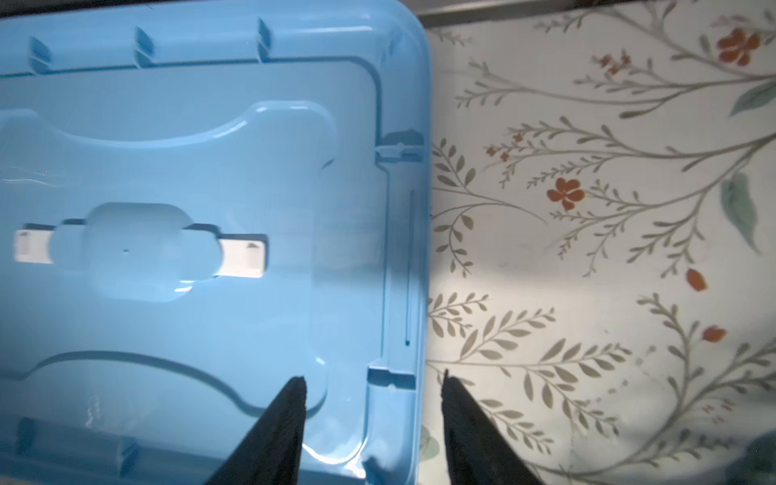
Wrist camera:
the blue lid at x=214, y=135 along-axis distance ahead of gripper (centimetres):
9.8
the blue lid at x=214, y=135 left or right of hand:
left
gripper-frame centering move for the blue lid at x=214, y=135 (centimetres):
8.6 to the left / 6.6 up
